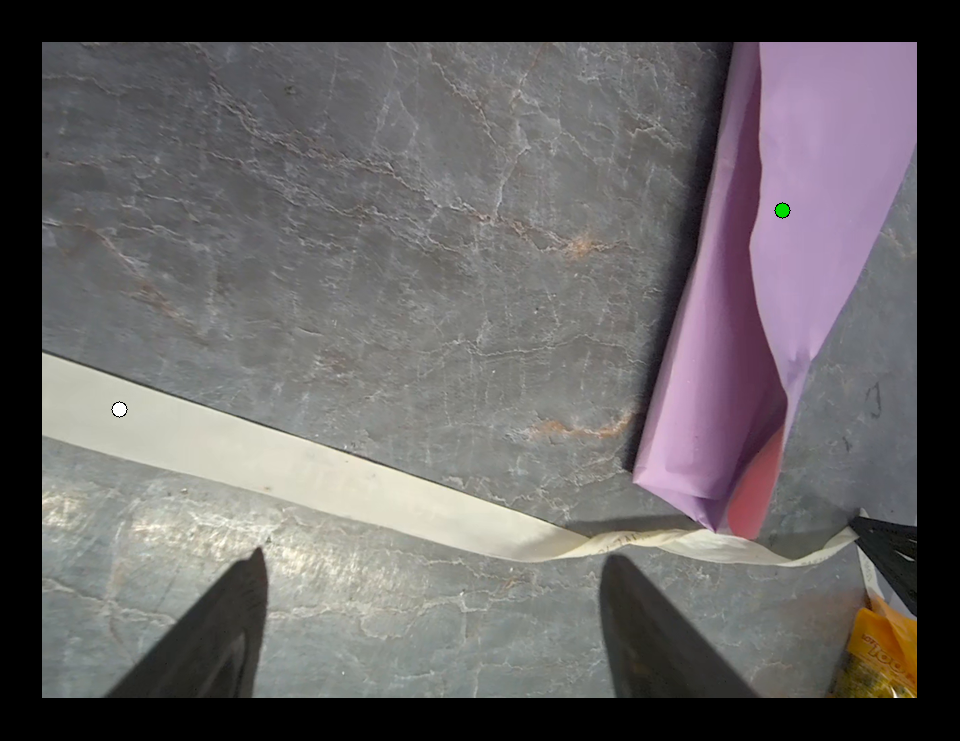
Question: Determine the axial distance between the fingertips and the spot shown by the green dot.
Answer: About 0.206 m.

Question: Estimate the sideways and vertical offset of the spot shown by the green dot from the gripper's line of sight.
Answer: Right by 0.217 m and up by 0.025 m.

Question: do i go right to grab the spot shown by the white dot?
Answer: No.

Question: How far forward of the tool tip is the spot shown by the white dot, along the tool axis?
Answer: About 0.076 m.

